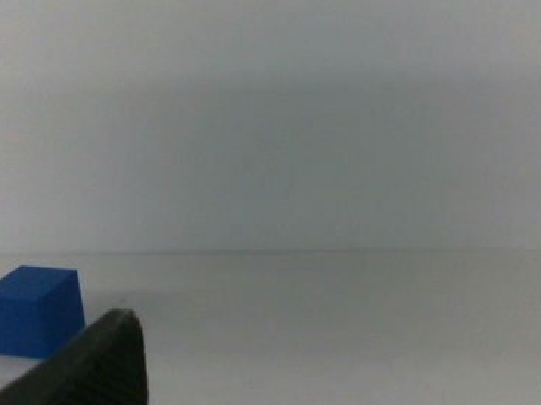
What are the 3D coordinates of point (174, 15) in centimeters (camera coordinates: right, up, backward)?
(-8.7, 17.0, -60.5)

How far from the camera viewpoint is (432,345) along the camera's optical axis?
502 millimetres

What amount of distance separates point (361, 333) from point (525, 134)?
0.250m

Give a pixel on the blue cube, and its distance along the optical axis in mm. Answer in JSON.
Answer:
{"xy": [34, 311], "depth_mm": 494}

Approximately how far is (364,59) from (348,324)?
23.9 centimetres

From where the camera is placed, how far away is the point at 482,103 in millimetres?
604

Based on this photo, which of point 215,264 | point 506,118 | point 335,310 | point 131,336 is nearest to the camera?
point 131,336

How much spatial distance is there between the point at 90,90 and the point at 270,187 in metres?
0.194

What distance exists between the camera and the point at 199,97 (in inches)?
24.80

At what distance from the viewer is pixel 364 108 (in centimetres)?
61.7

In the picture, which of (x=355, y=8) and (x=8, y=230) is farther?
(x=8, y=230)

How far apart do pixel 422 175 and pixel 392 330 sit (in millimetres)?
174

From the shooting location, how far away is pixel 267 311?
56.5 cm

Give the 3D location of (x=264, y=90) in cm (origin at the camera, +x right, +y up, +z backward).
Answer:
(-0.5, 10.5, -62.1)

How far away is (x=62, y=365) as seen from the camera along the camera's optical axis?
9.6 centimetres

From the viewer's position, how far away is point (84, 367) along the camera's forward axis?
0.095 meters

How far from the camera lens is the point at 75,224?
0.689 m

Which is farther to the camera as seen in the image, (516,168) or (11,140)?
(11,140)
